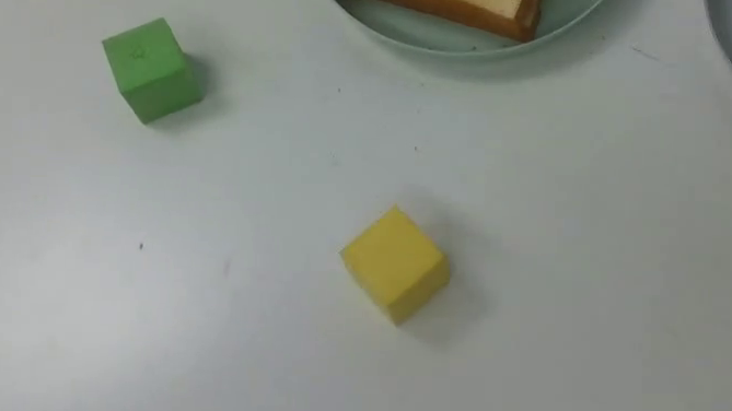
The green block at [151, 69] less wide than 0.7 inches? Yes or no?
no
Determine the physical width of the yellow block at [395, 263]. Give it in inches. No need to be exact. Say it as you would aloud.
two inches
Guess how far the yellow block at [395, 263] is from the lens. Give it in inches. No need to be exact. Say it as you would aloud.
eighteen inches
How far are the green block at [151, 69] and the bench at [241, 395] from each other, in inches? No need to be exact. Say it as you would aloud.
seven inches
